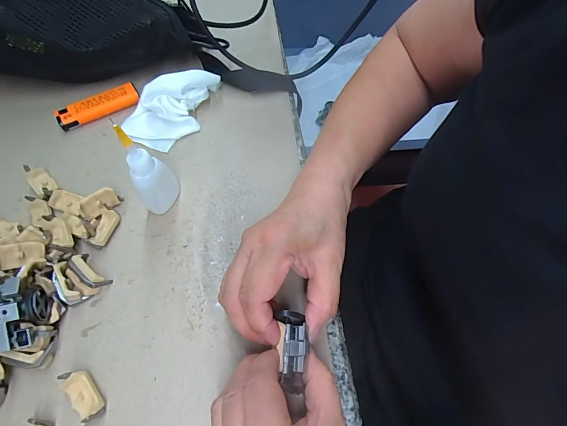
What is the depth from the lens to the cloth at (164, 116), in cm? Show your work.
Edge pixels: (195, 69), (157, 151)
Actual span across the line of sight ≈ 8.8 cm
Span in pixels = √((195 - 157)² + (151 - 69)²) = 90 px
Focal length ≈ 340 px
Distance from the camera = focal length × actual span / span in pixels = 340 × 8.8 / 90 = 33.2 cm
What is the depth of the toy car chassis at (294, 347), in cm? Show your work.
Edge pixels: (291, 310), (296, 394)
Actual span across the line of sight ≈ 5.3 cm
Span in pixels = √((296 - 291)² + (394 - 310)²) = 84 px
Distance from the camera = focal length × actual span / span in pixels = 340 × 5.3 / 84 = 21.5 cm
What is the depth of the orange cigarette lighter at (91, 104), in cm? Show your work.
Edge pixels: (57, 122), (137, 91)
Actual span across the line of sight ≈ 8.7 cm
Span in pixels = √((137 - 57)² + (122 - 91)²) = 86 px
Distance from the camera = focal length × actual span / span in pixels = 340 × 8.7 / 86 = 34.4 cm
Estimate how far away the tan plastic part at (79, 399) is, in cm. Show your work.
Edge pixels: (63, 373), (89, 420)
Actual span across the line of sight ≈ 3.5 cm
Span in pixels = √((89 - 63)² + (420 - 373)²) = 54 px
Distance from the camera = focal length × actual span / span in pixels = 340 × 3.5 / 54 = 22.0 cm
